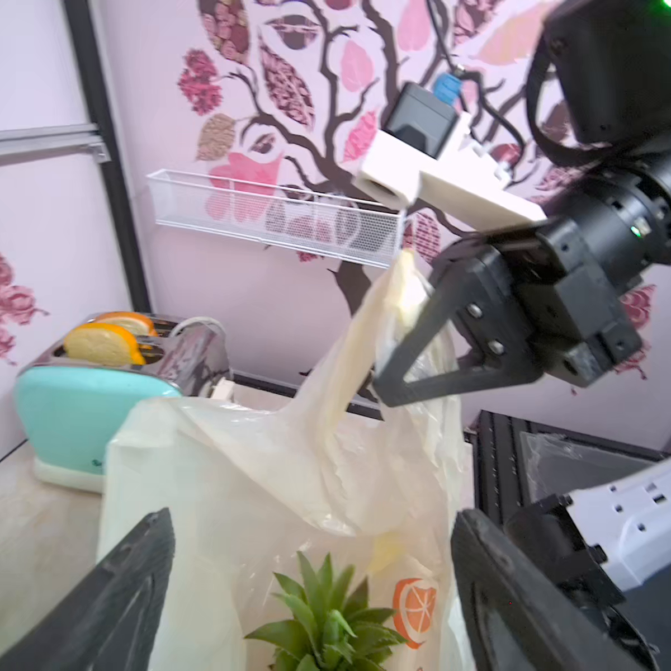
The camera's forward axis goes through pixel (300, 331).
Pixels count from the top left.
Q1. What are the camera-frame x, y, z coordinates of the teal toaster, in cm? The axes are x right, y down, z forward.
A1. (-28.9, 9.2, 47.1)

